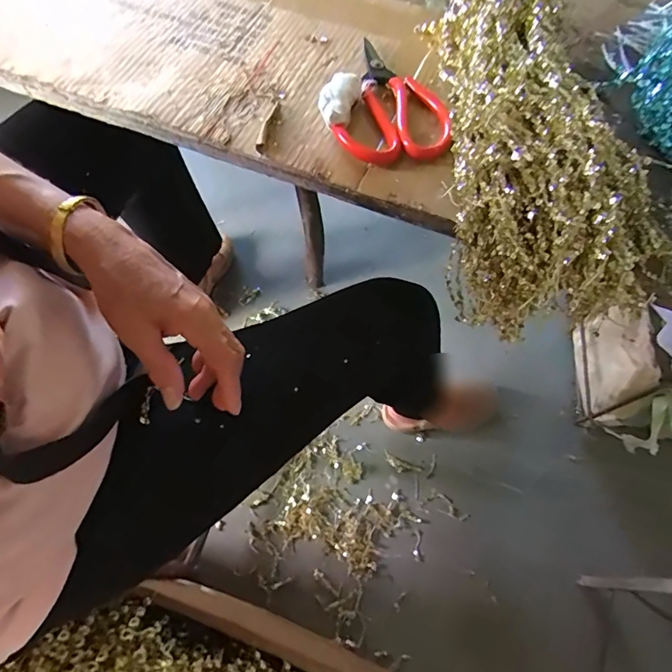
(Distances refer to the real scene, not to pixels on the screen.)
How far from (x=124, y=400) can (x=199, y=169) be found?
757 mm

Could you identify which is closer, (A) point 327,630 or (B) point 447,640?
(A) point 327,630

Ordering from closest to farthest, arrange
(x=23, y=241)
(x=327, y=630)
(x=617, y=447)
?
(x=23, y=241), (x=327, y=630), (x=617, y=447)

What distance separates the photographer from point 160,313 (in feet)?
1.038

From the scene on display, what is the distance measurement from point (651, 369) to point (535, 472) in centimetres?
34.0

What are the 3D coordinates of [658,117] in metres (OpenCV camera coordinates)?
(0.313, -0.212, 0.425)

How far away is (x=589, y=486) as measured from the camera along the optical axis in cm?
85.0

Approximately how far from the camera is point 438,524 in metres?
0.820

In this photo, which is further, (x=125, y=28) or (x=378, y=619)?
(x=378, y=619)

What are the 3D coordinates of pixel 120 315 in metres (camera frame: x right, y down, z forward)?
(-0.143, -0.014, 0.314)

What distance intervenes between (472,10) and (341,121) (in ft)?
0.573

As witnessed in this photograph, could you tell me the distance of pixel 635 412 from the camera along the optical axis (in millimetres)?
731

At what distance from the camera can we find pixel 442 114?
1.387ft

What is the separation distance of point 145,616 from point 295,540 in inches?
12.88

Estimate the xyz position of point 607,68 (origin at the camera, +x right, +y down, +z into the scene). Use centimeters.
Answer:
(30.5, -30.1, 49.4)

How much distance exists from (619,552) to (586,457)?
0.166 m

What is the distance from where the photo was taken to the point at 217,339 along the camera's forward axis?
13.13 inches

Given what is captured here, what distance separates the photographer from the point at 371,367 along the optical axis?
49.7 centimetres

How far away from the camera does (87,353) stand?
338 mm

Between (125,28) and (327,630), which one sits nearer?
(125,28)

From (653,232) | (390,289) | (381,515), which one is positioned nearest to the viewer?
(653,232)

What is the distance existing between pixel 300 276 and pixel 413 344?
0.543 m

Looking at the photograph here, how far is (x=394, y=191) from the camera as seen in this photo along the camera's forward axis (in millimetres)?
402
